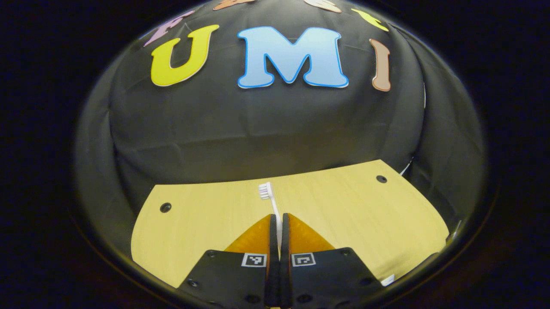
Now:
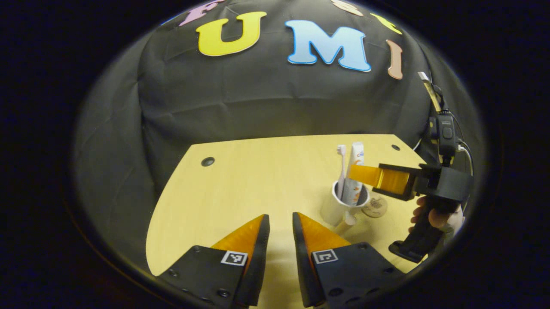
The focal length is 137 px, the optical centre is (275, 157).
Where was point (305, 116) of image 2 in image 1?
[265, 154]
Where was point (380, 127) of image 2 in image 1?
[363, 155]
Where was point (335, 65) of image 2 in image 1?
[299, 83]
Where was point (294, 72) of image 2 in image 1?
[247, 101]
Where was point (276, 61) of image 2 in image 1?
[225, 88]
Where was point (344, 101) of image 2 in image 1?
[314, 130]
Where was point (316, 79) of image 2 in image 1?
[274, 107]
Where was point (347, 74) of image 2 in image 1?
[316, 95]
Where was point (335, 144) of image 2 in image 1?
[301, 188]
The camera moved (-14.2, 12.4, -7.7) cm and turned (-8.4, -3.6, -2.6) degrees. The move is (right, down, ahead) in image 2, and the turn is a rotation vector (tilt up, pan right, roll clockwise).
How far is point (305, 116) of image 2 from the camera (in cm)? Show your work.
In image 1: (265, 154)
Lens distortion: too large to triangulate
Depth by eye: about 59.1 cm
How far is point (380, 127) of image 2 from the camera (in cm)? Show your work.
In image 1: (363, 155)
Lens distortion: too large to triangulate
Depth by eye: about 61.2 cm
